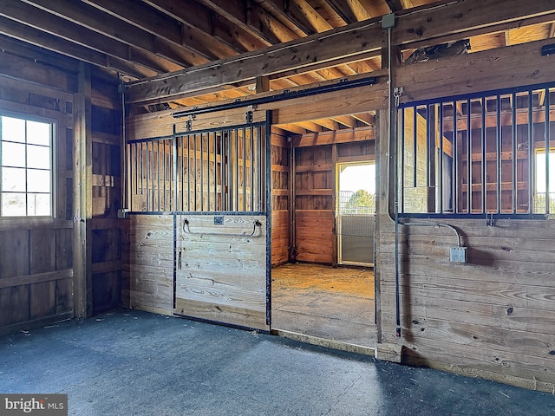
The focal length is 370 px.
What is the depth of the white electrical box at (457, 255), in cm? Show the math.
Edge pixels: (449, 254), (466, 254)
True size: about 11.7 cm
Size in pixels = 466 - 449 = 17 px
Distance = focal length * true size / size in pixels = 370 * 11.7 / 17 = 254.6 cm
